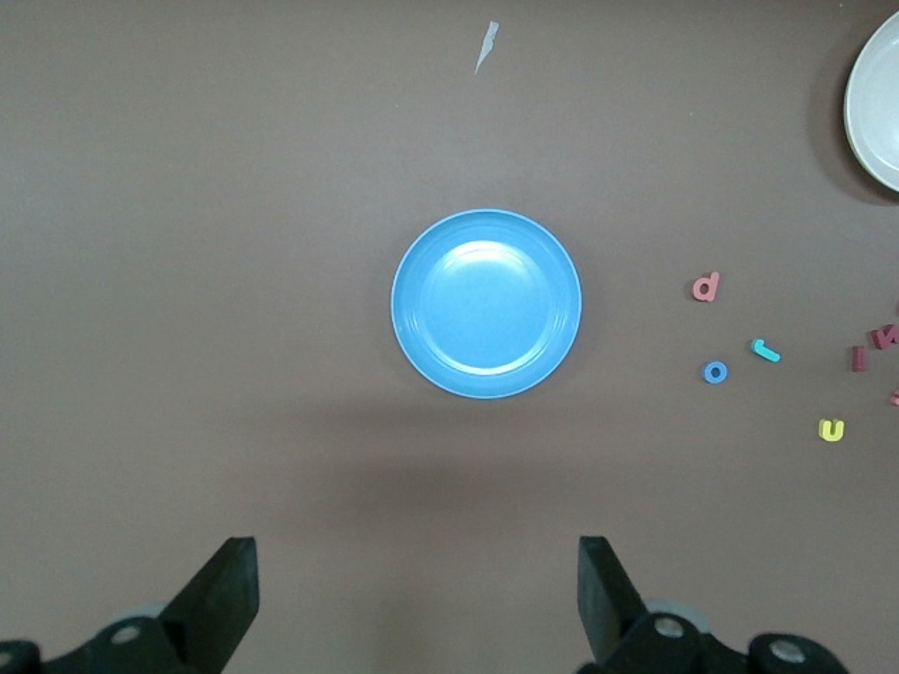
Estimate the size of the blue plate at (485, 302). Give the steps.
Actual span ≈ 19.6 cm
Opposite edges: (486, 209), (486, 398)
Span in the image = 398 - 209 = 189 px
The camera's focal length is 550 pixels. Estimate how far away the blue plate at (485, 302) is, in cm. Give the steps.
Distance = focal length × actual span / span in the image = 550 × 19.6 / 189 = 57.0 cm
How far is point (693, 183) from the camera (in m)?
0.575
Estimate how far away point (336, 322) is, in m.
0.593
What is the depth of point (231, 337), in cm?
59.5
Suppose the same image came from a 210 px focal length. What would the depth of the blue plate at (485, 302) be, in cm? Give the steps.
Distance = focal length × actual span / span in the image = 210 × 19.6 / 189 = 21.8 cm
